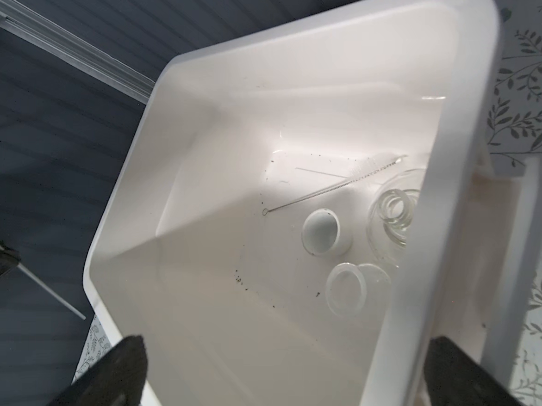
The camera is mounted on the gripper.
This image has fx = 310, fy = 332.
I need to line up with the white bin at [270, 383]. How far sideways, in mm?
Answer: left 9 millimeters
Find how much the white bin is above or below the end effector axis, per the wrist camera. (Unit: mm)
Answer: down 137 millimeters
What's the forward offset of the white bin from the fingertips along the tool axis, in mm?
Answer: 75 millimeters
